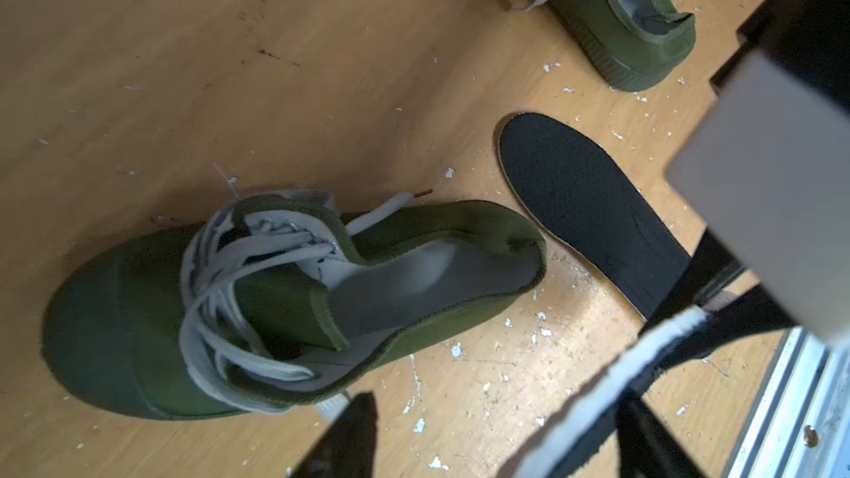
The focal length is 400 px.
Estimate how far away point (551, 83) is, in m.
0.332
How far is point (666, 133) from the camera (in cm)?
35.7
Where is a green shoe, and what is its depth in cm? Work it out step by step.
Position in the image: (243, 313)
Edges: (254, 195), (331, 398)
Apparent size = √((331 - 254)² + (398 - 195)²) = 217 px
Physical size ≈ 9.4 cm
Depth = focal length · physical size / apparent size = 400 · 9.4 / 217 = 17.3 cm
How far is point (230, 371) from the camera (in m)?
0.178
